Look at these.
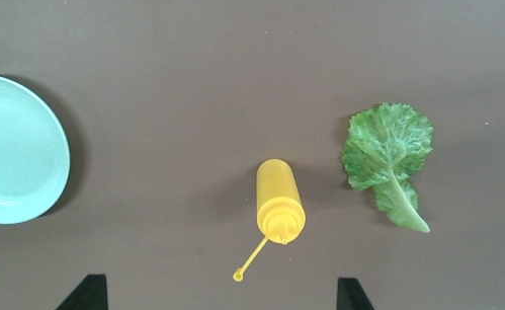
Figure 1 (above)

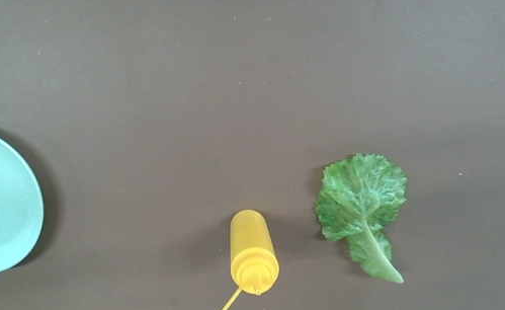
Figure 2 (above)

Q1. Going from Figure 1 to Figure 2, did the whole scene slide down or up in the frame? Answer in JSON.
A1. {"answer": "down"}

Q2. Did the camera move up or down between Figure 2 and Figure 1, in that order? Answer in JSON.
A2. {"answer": "down"}

